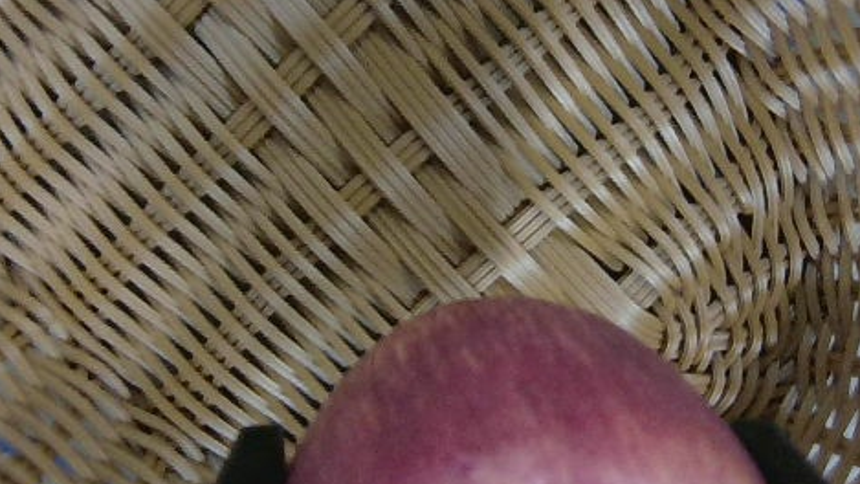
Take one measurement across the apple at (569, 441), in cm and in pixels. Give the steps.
Physical size ≈ 6.7 cm
Edges: (301, 441), (738, 441)
Size in the image = 738 - 301 = 437 px
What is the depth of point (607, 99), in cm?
20.8
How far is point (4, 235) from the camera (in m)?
0.202
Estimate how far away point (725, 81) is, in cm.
21.1
